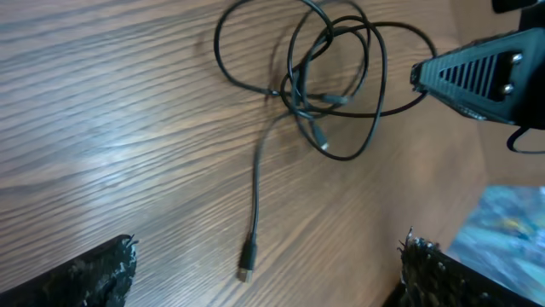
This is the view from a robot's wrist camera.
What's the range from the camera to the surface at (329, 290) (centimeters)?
about 36.7 centimeters
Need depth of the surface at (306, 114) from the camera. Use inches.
about 14.0 inches
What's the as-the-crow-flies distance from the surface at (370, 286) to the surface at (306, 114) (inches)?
about 11.0 inches
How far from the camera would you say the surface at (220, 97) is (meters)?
about 0.290 meters
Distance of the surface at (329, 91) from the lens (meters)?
about 0.394 meters
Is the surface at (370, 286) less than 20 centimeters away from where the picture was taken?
no
